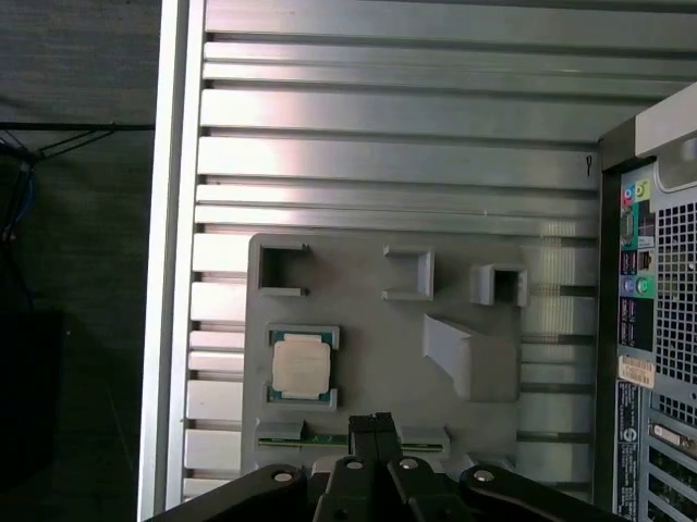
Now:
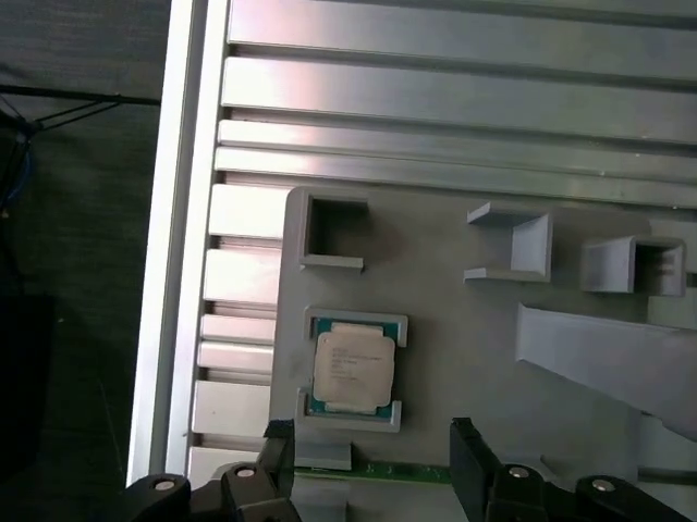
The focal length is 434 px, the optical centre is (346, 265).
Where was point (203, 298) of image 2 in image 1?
[190, 319]
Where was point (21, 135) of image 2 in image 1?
[25, 164]
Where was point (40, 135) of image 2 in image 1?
[42, 163]
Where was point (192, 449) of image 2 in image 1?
[187, 431]
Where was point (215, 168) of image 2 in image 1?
[195, 221]
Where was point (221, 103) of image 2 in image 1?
[198, 172]
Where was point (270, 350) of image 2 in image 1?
[242, 356]
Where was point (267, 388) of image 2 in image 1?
[240, 384]
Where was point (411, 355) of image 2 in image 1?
[343, 354]
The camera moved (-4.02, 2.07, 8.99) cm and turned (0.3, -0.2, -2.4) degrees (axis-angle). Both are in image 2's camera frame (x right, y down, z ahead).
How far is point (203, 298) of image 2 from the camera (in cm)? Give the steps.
Same point in image 1: (190, 319)
Lens distortion: small
Corrected for the turn = (190, 319) rotated by (-0.3, 0.2, 2.4) degrees = (189, 315)
Disparity in y = 315 - 298 = 17 px
Pixels from centre = 315 - 265 = 50 px
Depth = (focal length * move down - pixels from centre * move ahead) / disparity = (434 * 2.07 - 50 * 8.99) / 17 = (898.38 - 449.5) / 17 = 448.88 / 17 = 26.4 cm
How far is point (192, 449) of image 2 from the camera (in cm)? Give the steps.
Same point in image 1: (187, 431)
Lens distortion: small
Corrected for the turn = (187, 431) rotated by (-0.3, 0.2, 2.4) degrees = (182, 427)
Disparity in y = 427 - 449 = -22 px
Pixels from centre = 427 - 265 = 162 px
Depth = (focal length * move down - pixels from centre * move ahead) / disparity = (434 * 2.07 - 162 * 8.99) / (-22) = (898.38 - 1456.38) / (-22) = -558 / (-22) = 25.4 cm
